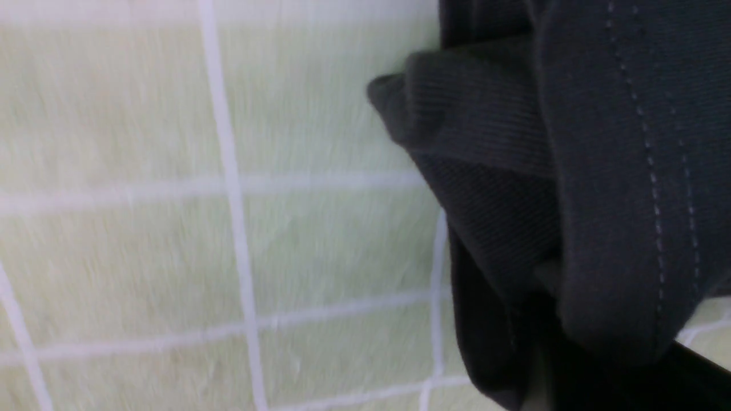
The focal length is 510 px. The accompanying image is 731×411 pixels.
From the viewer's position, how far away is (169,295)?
0.119 meters

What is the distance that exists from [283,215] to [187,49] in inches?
1.57

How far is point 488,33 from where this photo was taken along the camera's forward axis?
0.336 ft

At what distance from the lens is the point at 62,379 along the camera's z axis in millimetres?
122

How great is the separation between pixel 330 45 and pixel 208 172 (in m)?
0.036

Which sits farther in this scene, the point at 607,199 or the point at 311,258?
the point at 311,258

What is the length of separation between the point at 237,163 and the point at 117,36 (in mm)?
32

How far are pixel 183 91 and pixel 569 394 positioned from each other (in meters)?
0.088

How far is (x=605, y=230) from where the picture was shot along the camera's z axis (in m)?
0.080

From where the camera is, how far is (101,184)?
4.06 inches

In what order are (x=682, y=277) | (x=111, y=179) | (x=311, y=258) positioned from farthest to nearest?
1. (x=311, y=258)
2. (x=111, y=179)
3. (x=682, y=277)

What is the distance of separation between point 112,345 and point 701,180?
0.406 ft

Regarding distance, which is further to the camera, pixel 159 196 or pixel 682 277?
pixel 159 196

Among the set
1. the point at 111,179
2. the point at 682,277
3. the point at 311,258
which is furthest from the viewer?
the point at 311,258

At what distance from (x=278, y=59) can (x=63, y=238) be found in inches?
2.26

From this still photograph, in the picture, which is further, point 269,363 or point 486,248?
point 269,363

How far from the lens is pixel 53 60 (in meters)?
0.091

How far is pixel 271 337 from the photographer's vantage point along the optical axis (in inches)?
5.21

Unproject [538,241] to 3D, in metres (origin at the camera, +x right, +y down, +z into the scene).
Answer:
(0.032, 0.006, 0.096)

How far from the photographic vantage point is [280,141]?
4.28 inches

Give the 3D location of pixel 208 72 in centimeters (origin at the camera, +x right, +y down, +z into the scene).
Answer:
(-3.0, -2.7, 9.9)

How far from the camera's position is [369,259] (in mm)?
129

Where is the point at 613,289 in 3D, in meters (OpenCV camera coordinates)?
(0.039, 0.012, 0.081)
